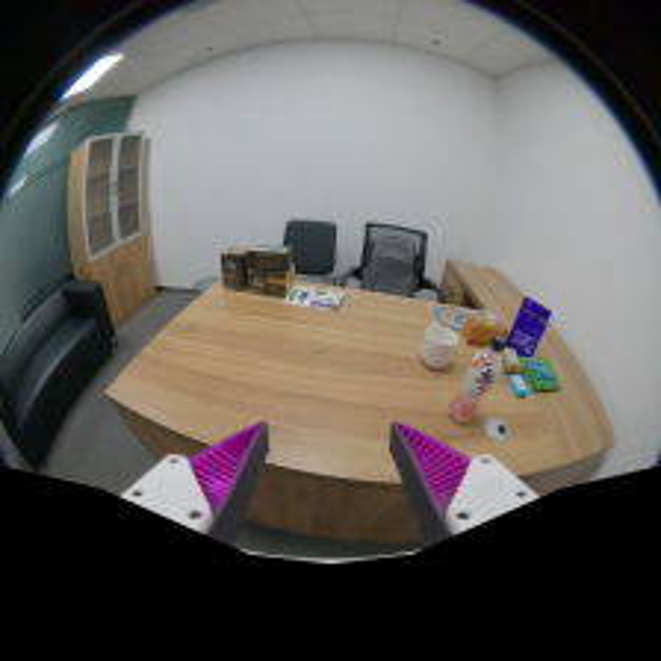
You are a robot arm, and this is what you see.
depth at the spot at column 134, row 290 (cm)	193.1
3D dist the spot at column 234, row 175 to the spot at column 417, row 308 (cm)	182.5
greater camera distance (the small pink-and-white bottle, the spot at column 352, row 143)	spot at column 352, row 143
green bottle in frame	No
brown box (x, y)	column 258, row 272
long wooden table in frame	Yes
